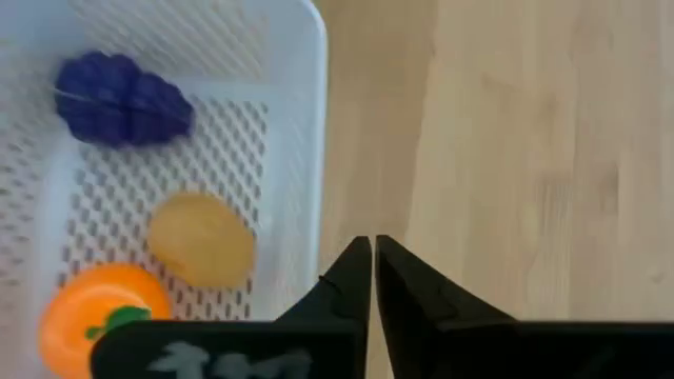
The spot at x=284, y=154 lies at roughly 21.1 centimeters from the camera.
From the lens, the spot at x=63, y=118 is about 16.8 centimeters away.
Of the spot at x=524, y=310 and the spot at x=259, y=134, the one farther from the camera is the spot at x=524, y=310.
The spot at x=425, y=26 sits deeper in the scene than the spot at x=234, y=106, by 4.9 centimeters.
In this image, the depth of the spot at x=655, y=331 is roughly 3.5 centimeters.
